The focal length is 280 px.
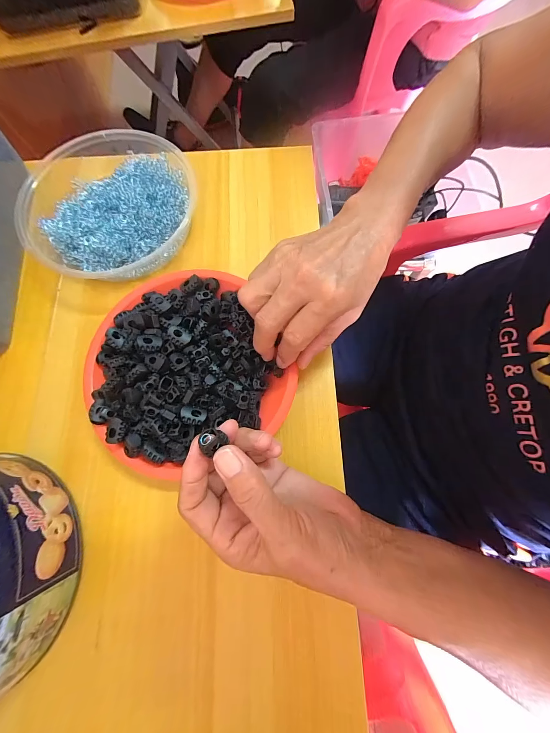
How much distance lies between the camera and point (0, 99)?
2.799 feet

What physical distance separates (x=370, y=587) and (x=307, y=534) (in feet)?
0.199

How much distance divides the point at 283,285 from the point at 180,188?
0.678 ft

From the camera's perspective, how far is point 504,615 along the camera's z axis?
0.201 meters

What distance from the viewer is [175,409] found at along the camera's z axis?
0.786 ft

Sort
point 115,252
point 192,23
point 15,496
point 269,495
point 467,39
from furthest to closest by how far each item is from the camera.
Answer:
point 467,39, point 192,23, point 115,252, point 15,496, point 269,495

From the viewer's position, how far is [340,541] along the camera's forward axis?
17.4 centimetres

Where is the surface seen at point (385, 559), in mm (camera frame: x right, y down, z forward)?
(73, 126, 194)

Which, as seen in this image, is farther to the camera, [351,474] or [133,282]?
[351,474]

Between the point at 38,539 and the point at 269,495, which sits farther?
the point at 38,539

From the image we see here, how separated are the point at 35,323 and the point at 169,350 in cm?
17.0

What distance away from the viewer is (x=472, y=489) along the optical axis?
0.319 meters

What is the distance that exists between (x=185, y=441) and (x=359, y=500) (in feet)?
0.843

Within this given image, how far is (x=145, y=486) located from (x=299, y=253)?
247 millimetres

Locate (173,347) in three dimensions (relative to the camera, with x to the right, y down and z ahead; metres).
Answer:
(-0.094, -0.019, 0.261)

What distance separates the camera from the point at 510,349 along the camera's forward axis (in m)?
0.241

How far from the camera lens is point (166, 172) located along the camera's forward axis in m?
0.309

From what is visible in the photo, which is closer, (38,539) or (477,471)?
(38,539)

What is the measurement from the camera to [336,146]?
626 mm

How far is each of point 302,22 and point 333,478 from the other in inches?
33.90

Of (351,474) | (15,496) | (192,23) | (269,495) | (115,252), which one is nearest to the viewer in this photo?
(269,495)

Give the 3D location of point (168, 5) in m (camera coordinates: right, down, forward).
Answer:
(-0.193, -0.653, 0.481)

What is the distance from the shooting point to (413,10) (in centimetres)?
46.4
